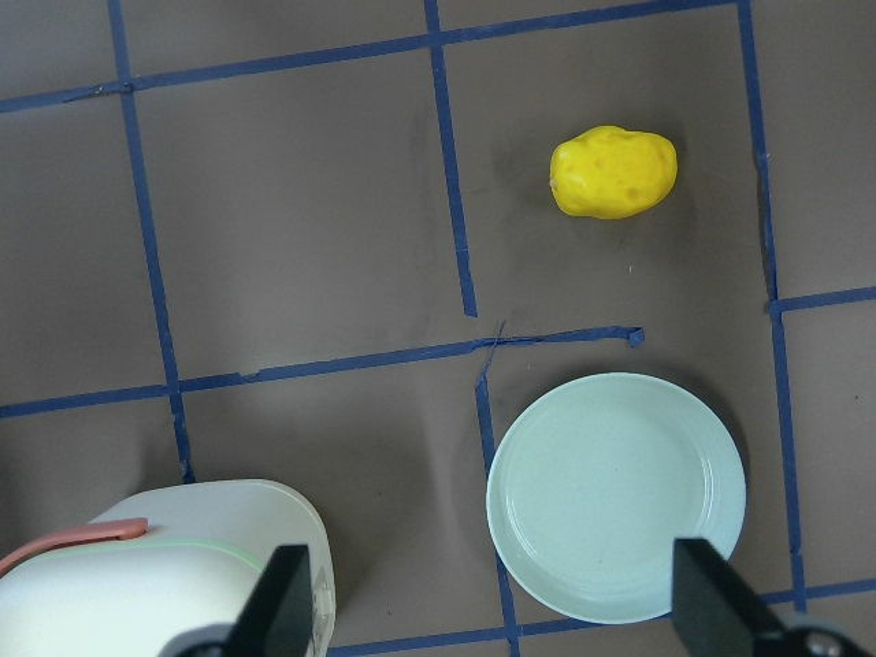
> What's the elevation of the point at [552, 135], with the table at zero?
0.0 cm
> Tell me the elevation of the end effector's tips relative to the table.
34.4 cm
